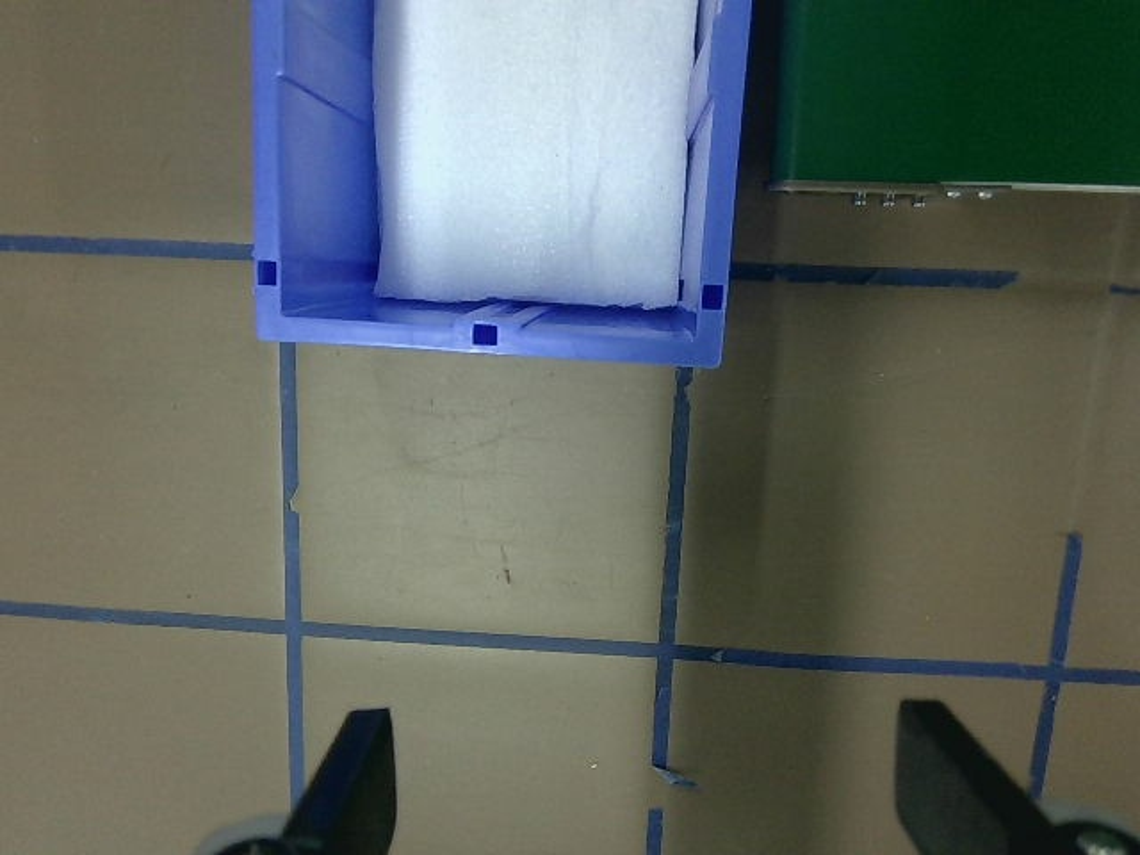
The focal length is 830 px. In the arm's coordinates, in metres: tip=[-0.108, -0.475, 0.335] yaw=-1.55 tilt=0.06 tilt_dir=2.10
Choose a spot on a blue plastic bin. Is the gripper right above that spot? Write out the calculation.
Blue plastic bin: pixel (314, 143)
Going straight down, the gripper lands at: (629, 444)
Offset right in the image ≈ -0.141 m
Offset up in the image ≈ 0.159 m
Image right, in the arm's axes = (cos(yaw), sin(yaw)) = (cos(-1.55), sin(-1.55)) = (0.021, -1.000)
Image up, in the arm's axes = (-sin(yaw), cos(yaw)) = (1.000, 0.021)
Move = offset right × image right + offset up × image up = -0.141 × (0.021, -1.000) + 0.159 × (1.000, 0.021) = (0.156, 0.144) m
New position = tip + move = (-0.108, -0.475) + (0.156, 0.144) = (0.048, -0.331) m
Distance to move = √(0.156² + 0.144²) = 0.212 m
Lined up (within 0.02 m)? 0.212 ≥ 0.02, so no
